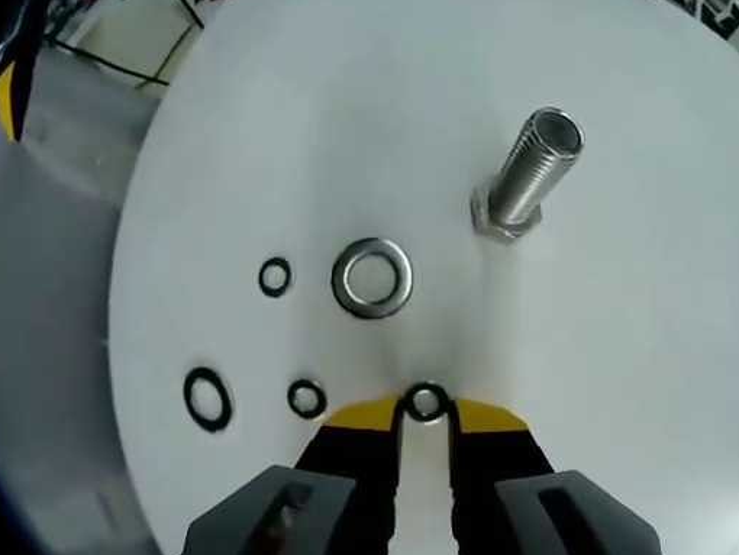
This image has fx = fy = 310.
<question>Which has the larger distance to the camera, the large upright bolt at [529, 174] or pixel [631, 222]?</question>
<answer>Pixel [631, 222] is deeper.</answer>
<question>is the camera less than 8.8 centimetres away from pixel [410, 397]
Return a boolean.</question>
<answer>false</answer>
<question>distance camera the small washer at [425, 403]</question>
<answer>Maybe 12.5 centimetres.</answer>
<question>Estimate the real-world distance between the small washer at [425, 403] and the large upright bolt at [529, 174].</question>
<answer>Straight line: 10.1 centimetres.</answer>
